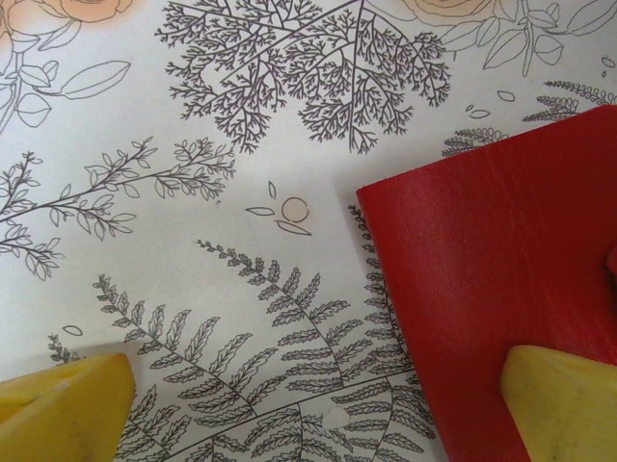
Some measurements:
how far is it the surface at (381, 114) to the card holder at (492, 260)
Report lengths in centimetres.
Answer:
Somewhere around 5.1 cm.
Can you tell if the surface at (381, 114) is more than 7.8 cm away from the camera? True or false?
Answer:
true
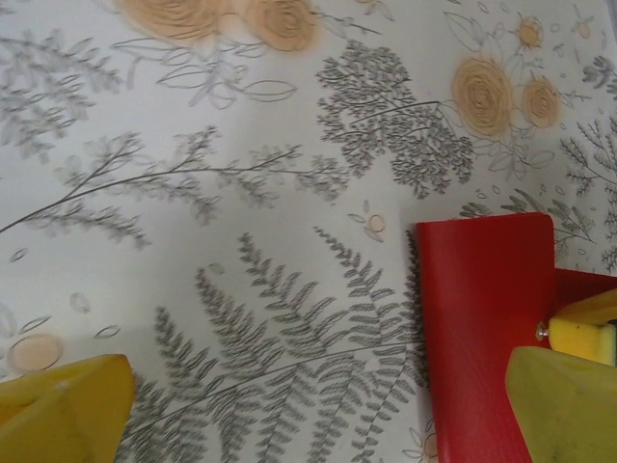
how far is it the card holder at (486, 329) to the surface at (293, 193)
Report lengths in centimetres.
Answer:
Somewhere around 9.9 cm.
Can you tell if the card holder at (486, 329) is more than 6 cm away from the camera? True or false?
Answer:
true
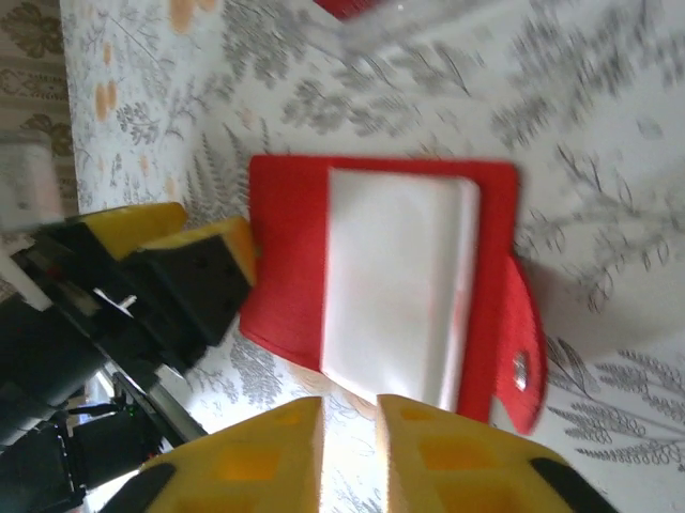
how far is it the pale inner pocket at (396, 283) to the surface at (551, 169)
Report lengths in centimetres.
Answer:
Somewhere around 6.7 cm.
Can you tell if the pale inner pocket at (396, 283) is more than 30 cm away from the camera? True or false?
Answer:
false
